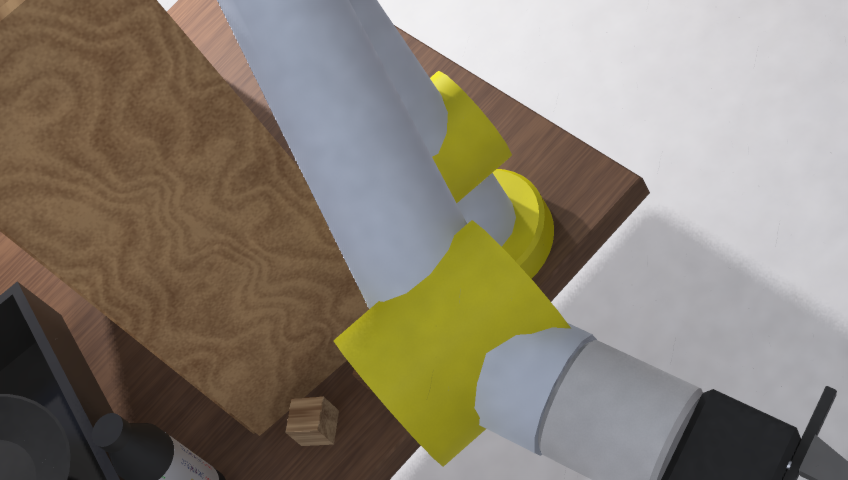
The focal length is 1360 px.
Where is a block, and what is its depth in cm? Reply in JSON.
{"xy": [312, 421], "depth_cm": 119.5}
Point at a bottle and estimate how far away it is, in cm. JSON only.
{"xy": [148, 452], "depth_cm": 113.8}
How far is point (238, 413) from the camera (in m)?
1.215
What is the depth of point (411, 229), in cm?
75.5
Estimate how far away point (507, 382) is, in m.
0.720
